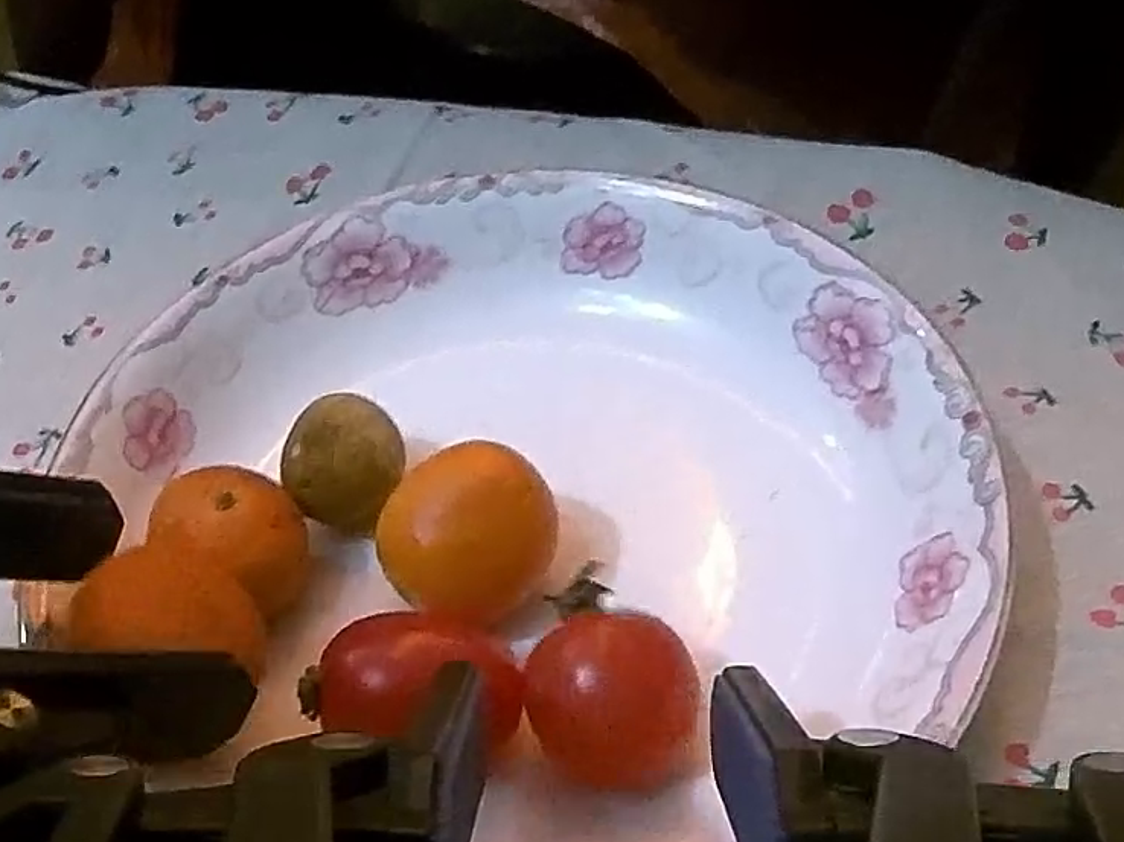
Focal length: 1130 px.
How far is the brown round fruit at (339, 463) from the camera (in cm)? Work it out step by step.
Actual span ≈ 2.6 cm
Opposite edges: (309, 519), (373, 403)
Span in the image = √((373 − 309)² + (519 − 403)²) = 132 px
Depth = focal length × actual span / span in the image = 1130 × 2.6 / 132 = 22.3 cm
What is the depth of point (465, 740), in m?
0.123
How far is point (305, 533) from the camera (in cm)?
20.8
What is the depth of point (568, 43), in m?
0.392
